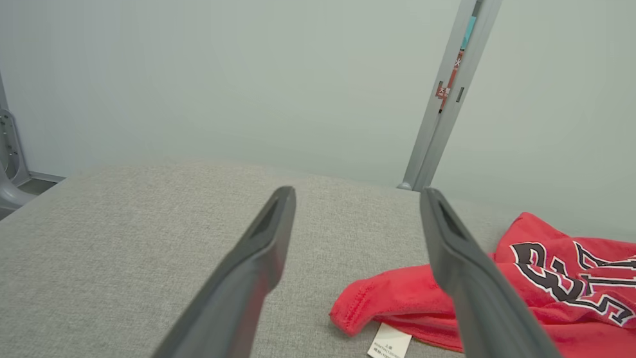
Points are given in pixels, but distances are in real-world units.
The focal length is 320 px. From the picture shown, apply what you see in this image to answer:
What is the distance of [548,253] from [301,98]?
55.8 centimetres

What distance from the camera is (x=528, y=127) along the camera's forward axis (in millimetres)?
701

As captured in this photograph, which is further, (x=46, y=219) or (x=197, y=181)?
(x=197, y=181)

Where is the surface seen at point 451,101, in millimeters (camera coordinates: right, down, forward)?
(302, -177, 690)

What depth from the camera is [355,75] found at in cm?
68.2

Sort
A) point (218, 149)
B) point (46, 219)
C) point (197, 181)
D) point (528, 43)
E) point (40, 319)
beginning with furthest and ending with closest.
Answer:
1. point (218, 149)
2. point (528, 43)
3. point (197, 181)
4. point (46, 219)
5. point (40, 319)

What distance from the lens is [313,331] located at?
23.6 cm

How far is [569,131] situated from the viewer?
0.696 meters

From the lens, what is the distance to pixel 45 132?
31.45 inches

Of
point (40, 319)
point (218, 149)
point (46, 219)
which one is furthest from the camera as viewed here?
point (218, 149)

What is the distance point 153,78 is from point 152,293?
611mm

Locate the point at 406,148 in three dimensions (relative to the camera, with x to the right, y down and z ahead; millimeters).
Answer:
(216, -75, 749)

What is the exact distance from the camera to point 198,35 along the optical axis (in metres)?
0.674

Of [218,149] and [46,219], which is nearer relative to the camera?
[46,219]

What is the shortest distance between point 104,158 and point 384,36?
2.392ft

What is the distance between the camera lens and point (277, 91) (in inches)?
28.07

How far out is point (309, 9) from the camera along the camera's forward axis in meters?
0.634

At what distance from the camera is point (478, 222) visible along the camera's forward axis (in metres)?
0.417

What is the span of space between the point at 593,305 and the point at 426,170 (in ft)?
1.774

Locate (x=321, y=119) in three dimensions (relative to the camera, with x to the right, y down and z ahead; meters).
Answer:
(0.010, -0.138, 0.732)

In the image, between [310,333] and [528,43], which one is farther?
[528,43]

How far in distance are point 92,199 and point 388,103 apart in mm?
567

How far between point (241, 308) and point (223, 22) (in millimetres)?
707
